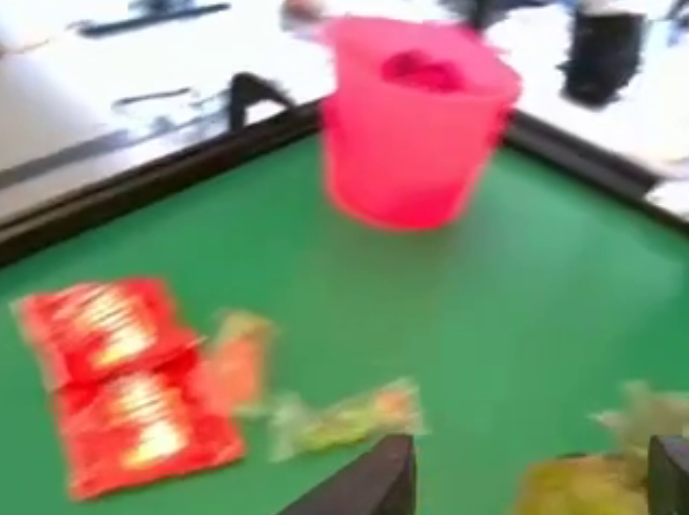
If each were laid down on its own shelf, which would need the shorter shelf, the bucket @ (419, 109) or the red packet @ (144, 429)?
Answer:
The red packet.
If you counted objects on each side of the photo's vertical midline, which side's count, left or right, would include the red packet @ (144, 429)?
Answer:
Left.
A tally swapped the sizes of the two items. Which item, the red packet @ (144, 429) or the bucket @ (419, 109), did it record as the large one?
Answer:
The red packet.
